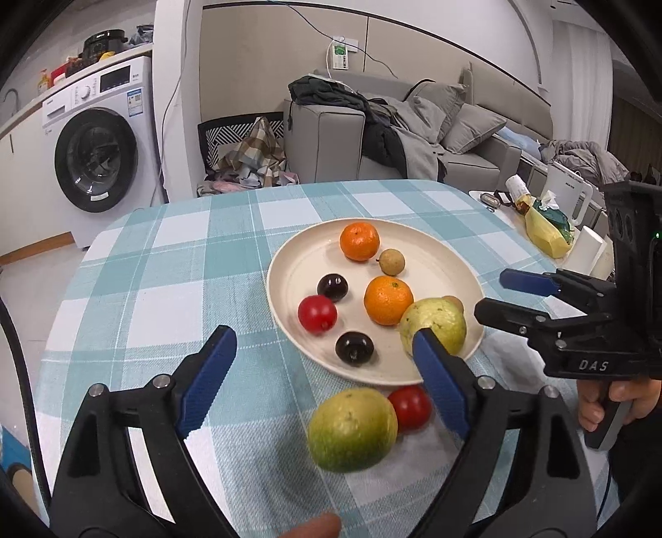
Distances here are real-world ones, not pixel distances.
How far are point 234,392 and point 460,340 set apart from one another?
158 millimetres

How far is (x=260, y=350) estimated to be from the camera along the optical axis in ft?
0.591

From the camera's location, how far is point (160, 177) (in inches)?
36.19

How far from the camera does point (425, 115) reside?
1.077m

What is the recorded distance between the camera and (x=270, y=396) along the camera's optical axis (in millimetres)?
152

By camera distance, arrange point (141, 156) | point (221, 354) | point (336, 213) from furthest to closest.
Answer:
point (141, 156) → point (336, 213) → point (221, 354)

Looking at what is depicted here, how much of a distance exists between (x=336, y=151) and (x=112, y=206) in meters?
0.986

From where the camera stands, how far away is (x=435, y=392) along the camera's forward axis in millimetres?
80

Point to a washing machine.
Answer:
[99,152]

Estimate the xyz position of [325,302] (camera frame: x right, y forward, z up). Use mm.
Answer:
(1, 185, -32)

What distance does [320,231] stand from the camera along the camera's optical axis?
0.271 meters

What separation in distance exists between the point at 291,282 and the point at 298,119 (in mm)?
1032

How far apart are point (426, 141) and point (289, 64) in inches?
37.02

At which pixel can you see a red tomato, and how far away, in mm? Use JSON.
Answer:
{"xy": [410, 407], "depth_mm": 125}

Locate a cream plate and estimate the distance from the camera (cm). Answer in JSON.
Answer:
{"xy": [306, 260], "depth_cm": 25.2}

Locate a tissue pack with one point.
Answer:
[545, 228]

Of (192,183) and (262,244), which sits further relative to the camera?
(192,183)

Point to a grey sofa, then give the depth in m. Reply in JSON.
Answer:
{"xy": [470, 167], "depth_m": 1.103}

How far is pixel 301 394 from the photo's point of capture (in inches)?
6.13

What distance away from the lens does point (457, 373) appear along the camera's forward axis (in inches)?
2.82

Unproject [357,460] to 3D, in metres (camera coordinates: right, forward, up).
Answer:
(0.016, 0.092, -0.096)

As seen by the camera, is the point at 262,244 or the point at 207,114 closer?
the point at 262,244
